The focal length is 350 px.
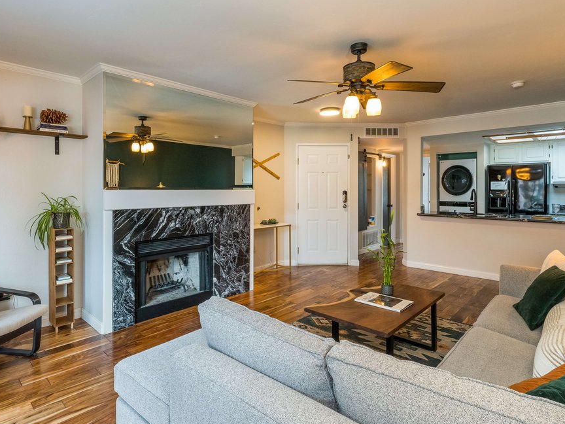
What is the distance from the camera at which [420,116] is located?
553cm

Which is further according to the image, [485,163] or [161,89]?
[485,163]

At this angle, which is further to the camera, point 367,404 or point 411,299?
point 411,299

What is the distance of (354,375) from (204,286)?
3401 mm

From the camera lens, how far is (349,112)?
9.09ft

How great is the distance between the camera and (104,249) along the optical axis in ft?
10.4

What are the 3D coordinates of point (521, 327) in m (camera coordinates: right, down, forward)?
(1.54, 0.75, 2.37)

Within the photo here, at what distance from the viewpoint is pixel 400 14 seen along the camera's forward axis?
237 centimetres

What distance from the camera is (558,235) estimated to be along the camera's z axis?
16.0 feet

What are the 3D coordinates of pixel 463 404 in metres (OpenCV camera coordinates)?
(0.41, 0.43, 0.82)

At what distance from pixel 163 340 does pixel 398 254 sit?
5377 millimetres

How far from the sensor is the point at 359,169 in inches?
271

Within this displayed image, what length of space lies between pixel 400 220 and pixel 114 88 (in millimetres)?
6947

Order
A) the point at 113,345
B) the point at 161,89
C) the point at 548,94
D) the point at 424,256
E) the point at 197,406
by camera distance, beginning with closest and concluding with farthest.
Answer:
the point at 197,406
the point at 113,345
the point at 161,89
the point at 548,94
the point at 424,256

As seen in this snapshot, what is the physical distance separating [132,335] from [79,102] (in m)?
2.43

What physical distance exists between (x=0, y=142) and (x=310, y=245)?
456 cm

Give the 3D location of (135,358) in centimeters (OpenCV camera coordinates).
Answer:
(-72, 72, 167)

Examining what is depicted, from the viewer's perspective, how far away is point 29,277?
10.6 ft

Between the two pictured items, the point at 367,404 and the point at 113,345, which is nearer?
the point at 367,404

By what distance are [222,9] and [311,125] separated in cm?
393

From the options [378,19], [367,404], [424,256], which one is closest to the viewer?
[367,404]

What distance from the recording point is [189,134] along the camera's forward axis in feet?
12.6

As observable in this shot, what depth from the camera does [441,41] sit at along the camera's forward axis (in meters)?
2.80
